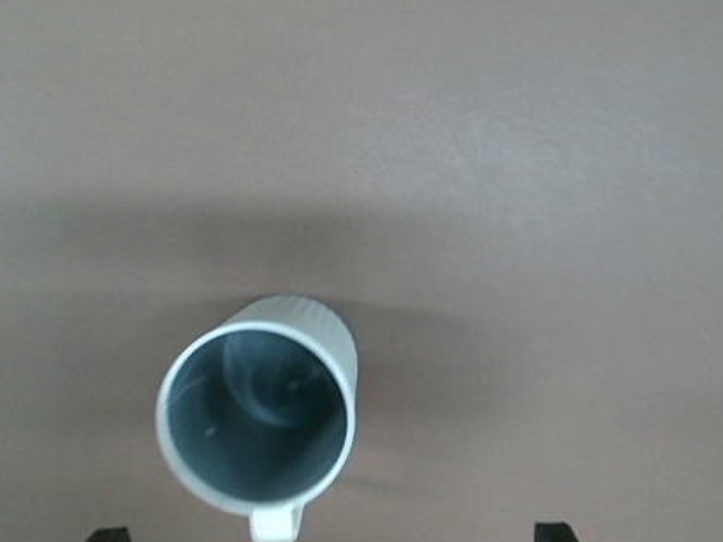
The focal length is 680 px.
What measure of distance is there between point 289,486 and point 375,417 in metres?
0.089

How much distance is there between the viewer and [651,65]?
346 millimetres

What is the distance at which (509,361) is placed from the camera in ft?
1.209

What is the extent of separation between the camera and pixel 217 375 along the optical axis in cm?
36.8

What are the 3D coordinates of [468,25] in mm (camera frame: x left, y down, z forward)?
(-55, -125, 348)

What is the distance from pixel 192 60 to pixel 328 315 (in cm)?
15.0

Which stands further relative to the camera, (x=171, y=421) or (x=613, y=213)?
(x=613, y=213)

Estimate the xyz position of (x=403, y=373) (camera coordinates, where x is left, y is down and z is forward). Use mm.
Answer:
(-23, 57, 372)

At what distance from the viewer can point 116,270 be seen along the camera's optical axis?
373 millimetres

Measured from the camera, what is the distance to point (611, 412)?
36.9 cm

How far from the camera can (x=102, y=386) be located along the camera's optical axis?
0.381m

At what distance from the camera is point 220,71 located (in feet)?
1.171

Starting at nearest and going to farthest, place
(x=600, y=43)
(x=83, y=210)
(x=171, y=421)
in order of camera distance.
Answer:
1. (x=171, y=421)
2. (x=600, y=43)
3. (x=83, y=210)

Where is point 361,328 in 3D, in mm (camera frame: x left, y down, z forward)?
(0, 31, 370)

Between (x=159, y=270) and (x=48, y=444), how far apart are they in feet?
0.398

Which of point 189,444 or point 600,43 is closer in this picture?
point 189,444

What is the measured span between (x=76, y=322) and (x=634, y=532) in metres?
0.334

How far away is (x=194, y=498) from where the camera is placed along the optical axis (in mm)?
387

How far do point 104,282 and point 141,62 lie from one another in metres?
0.118

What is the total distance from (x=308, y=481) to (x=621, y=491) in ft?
0.629

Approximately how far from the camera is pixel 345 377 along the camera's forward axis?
29.2 cm

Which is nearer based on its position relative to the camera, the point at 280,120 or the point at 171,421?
the point at 171,421

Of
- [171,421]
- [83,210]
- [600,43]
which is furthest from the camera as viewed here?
[83,210]
